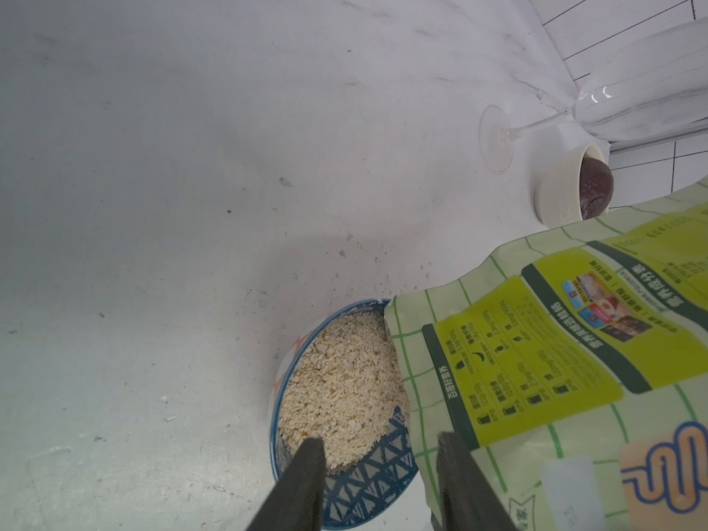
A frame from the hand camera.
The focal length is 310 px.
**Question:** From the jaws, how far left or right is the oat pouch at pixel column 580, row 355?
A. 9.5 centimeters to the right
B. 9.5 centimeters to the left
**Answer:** A

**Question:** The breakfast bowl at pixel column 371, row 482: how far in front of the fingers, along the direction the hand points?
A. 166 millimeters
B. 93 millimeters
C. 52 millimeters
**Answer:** C

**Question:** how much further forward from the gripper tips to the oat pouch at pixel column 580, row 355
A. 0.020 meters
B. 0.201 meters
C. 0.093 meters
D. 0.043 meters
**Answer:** D

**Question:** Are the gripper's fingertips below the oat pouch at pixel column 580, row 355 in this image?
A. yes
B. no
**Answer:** A

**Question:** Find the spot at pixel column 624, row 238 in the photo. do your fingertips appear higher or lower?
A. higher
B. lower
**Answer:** B

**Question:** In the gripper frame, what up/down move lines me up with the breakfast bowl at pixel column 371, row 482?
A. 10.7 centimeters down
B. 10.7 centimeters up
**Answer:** A

